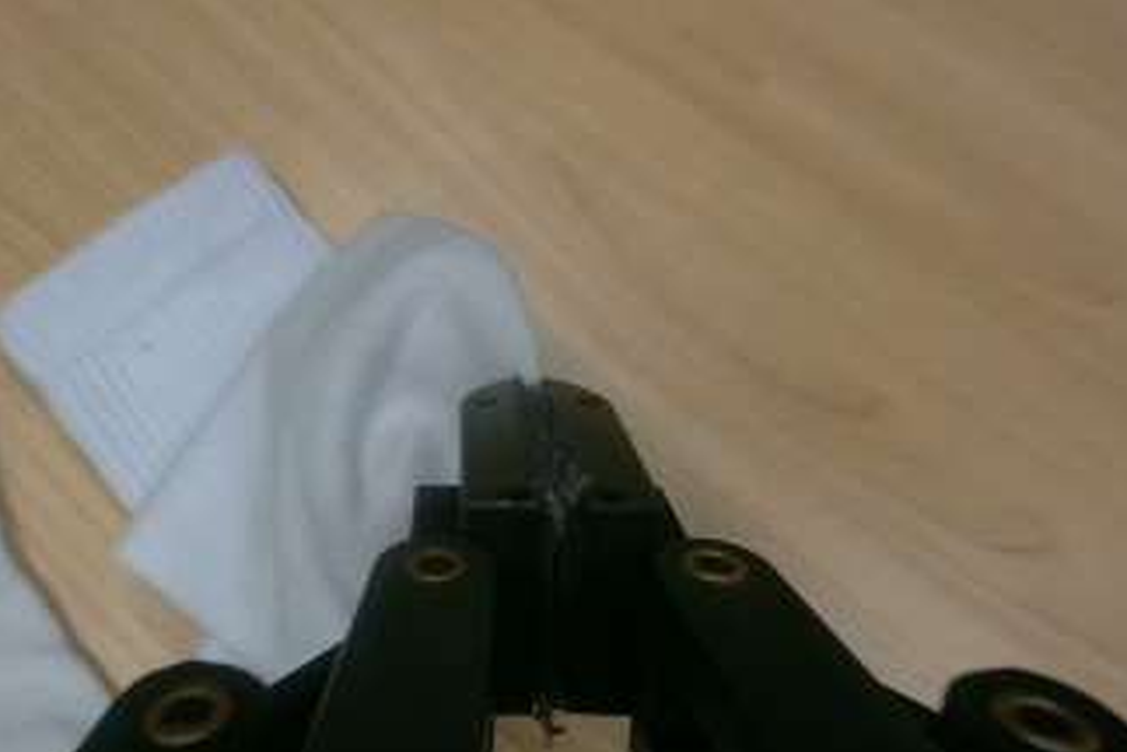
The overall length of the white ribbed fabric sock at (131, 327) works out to 71 millimeters.
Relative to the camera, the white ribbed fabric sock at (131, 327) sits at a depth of 171 millimeters.
